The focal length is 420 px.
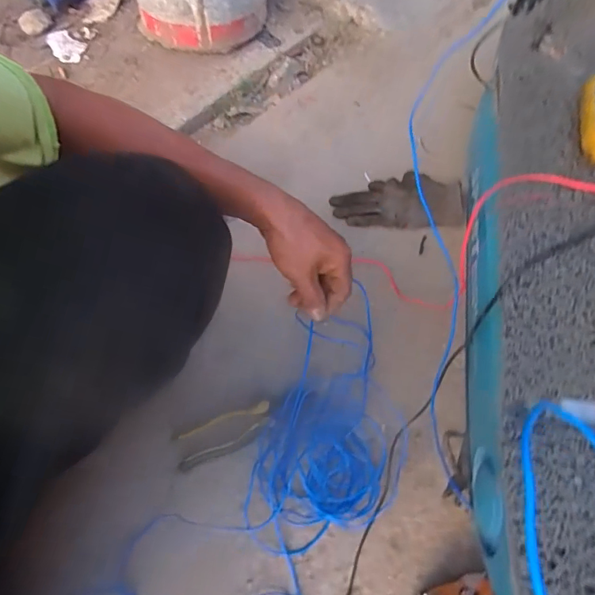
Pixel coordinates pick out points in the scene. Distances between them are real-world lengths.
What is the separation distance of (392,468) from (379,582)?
0.414 ft

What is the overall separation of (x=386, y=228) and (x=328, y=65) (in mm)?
471

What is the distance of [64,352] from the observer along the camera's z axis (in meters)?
0.387

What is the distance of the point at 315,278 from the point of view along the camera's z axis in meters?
0.435

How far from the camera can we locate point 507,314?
11.26 inches

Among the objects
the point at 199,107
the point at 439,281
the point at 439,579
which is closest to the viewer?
the point at 439,579

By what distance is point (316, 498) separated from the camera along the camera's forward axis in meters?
0.502

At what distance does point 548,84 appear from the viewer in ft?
1.232

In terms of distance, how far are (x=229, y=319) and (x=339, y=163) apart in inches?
15.56

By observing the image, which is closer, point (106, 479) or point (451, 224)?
point (106, 479)

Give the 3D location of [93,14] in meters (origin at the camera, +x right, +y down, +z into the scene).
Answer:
(-0.485, -0.674, 1.008)

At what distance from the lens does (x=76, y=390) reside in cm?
38.9

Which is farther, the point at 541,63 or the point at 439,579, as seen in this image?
the point at 439,579

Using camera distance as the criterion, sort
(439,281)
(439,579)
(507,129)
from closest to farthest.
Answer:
(507,129) < (439,579) < (439,281)

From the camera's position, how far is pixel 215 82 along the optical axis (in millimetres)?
893

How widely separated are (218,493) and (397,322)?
0.344 m

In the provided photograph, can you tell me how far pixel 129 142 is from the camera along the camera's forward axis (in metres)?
0.411

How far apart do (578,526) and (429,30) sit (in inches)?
41.60

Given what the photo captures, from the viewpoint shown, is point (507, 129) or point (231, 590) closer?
point (507, 129)

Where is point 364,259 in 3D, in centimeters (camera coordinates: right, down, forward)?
(10.6, -6.1, 67.2)

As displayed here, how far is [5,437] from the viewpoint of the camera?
0.361 m

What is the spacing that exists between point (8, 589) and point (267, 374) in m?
0.365

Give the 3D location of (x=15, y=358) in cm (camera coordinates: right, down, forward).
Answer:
(-24.7, 5.3, 37.0)
